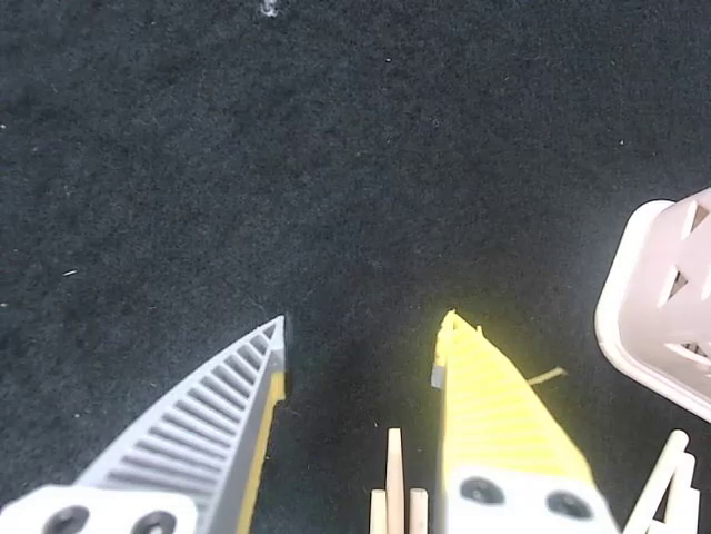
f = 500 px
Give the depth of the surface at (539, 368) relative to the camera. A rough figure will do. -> 18 cm
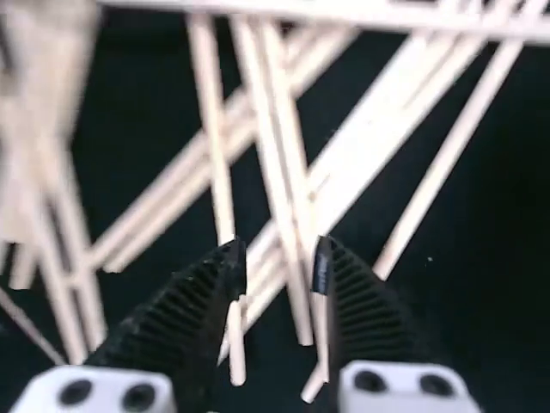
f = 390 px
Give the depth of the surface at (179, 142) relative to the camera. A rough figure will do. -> 13 cm
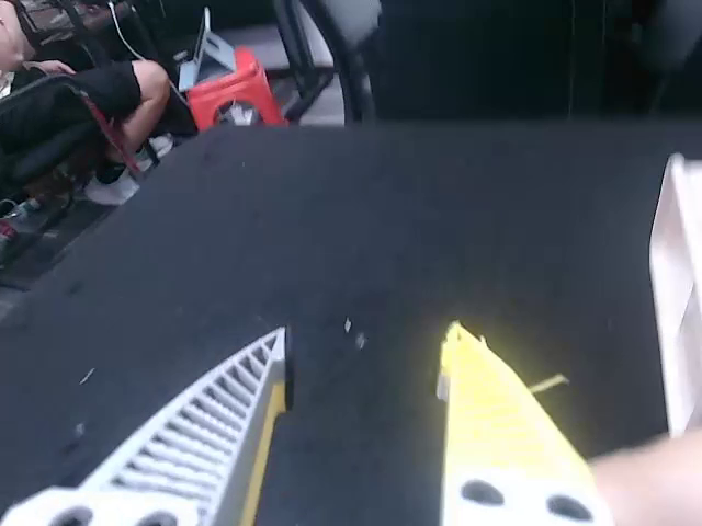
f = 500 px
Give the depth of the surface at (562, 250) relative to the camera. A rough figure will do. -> 36 cm
